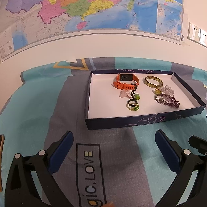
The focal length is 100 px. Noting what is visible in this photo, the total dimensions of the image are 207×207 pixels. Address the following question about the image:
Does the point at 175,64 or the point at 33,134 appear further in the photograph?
the point at 175,64

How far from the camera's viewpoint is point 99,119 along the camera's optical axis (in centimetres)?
15.9

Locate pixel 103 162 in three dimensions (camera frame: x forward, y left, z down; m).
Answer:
(0.135, 0.002, 0.090)

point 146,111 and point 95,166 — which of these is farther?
point 146,111

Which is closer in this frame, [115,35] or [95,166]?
[95,166]

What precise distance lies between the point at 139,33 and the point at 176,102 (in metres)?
0.278

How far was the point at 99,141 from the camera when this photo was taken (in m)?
0.163

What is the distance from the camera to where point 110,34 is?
302 mm

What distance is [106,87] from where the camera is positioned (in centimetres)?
27.5

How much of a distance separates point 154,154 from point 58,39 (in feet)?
1.476

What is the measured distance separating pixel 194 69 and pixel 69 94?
23.13 inches

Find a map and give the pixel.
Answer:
(80,12)

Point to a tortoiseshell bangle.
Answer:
(153, 81)

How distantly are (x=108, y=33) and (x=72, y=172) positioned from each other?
398 millimetres

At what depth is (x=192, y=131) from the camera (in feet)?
0.494

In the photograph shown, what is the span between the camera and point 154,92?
0.830 ft

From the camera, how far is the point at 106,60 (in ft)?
1.148

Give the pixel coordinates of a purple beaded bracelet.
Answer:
[169, 101]

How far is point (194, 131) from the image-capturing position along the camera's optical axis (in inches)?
5.91

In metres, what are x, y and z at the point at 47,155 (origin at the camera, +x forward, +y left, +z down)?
(0.066, 0.046, 0.042)

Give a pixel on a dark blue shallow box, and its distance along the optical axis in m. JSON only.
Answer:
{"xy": [129, 122], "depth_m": 0.170}

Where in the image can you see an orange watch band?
(126, 81)
